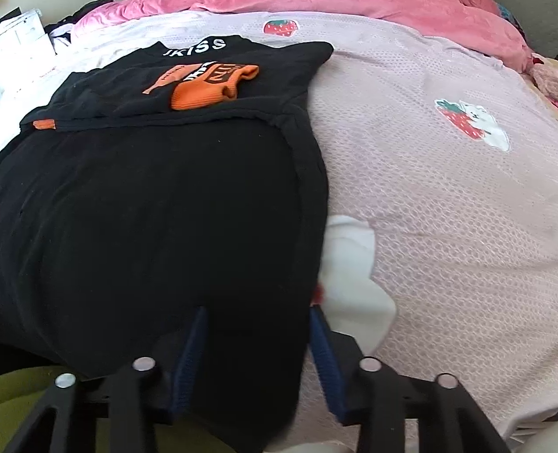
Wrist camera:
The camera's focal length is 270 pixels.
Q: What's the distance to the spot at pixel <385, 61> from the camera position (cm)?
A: approx. 29.2 centimetres
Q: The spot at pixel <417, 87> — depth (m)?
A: approx. 0.259 metres
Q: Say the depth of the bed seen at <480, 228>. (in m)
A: approx. 0.135 metres
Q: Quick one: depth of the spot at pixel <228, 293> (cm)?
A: approx. 12.4 centimetres
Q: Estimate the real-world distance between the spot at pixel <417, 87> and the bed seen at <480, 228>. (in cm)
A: approx. 20.8 centimetres
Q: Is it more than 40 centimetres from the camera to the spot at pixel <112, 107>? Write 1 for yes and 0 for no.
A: 0
